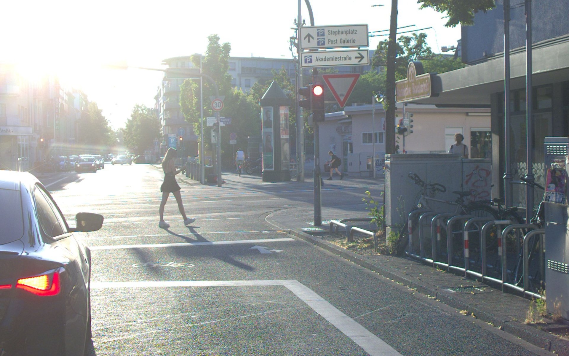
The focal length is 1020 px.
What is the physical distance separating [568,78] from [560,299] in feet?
33.9

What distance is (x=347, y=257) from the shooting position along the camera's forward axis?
52.4 ft

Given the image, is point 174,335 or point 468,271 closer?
point 174,335

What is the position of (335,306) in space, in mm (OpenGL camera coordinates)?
(558, -1377, -10663)

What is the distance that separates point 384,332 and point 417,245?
6.22 meters

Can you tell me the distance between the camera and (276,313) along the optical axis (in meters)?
10.1

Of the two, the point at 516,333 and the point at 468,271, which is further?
the point at 468,271

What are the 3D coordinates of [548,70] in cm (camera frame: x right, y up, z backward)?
(450, 174, -1716)

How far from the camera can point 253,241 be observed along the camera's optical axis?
733 inches

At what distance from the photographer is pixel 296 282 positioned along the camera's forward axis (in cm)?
1276

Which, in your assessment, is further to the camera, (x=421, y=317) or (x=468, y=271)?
(x=468, y=271)

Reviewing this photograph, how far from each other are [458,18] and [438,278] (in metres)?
6.98

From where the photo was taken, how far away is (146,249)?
1708 cm

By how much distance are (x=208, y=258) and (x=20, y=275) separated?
10950mm

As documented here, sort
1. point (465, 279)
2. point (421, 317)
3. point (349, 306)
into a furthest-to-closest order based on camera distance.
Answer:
point (465, 279), point (349, 306), point (421, 317)

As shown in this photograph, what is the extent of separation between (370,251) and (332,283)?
3.71m

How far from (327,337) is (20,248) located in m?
4.41

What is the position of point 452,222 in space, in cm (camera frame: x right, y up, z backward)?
(255, -72, -1529)

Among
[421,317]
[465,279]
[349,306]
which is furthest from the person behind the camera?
[465,279]

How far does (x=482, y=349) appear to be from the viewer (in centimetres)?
834

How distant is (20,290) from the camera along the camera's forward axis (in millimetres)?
4728

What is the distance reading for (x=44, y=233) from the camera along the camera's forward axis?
17.9ft

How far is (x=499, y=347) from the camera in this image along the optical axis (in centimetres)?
843
